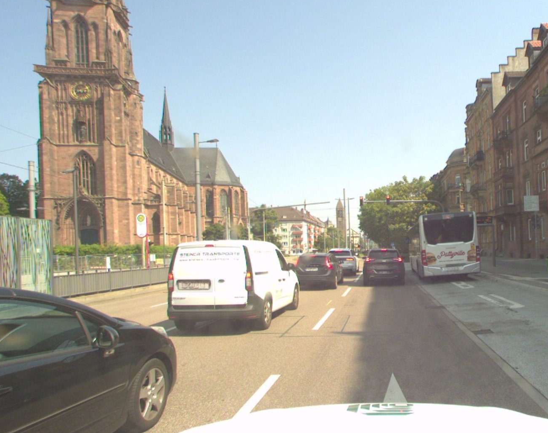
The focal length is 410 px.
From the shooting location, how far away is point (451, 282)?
1595 cm

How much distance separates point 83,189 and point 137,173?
9.79m

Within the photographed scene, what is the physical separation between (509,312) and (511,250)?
109ft

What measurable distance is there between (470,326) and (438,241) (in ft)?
31.8

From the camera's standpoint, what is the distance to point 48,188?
77062 millimetres

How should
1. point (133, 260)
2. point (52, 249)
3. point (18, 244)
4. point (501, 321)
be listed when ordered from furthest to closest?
point (133, 260)
point (52, 249)
point (18, 244)
point (501, 321)

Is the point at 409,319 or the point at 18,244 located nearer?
the point at 409,319

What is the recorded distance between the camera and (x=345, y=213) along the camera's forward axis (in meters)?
55.7

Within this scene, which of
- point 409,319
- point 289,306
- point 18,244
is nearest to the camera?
point 409,319

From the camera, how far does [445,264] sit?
16118mm

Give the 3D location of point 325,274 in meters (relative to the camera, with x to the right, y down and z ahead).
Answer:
(2.08, 2.22, 15.77)

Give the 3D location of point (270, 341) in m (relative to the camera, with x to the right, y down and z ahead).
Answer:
(-0.01, 2.14, 7.16)

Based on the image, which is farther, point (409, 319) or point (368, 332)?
point (409, 319)

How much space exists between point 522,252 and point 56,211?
71.6 metres

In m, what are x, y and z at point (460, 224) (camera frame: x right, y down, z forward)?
(7.91, 0.28, 16.08)

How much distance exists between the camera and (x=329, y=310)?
414 inches

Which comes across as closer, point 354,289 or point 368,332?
point 368,332

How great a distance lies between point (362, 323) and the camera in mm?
8338

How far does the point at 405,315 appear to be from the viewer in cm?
889

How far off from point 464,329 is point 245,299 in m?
4.17

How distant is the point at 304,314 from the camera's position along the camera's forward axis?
10.1 metres

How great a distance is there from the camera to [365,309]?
10320 millimetres

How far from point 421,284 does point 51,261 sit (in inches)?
535
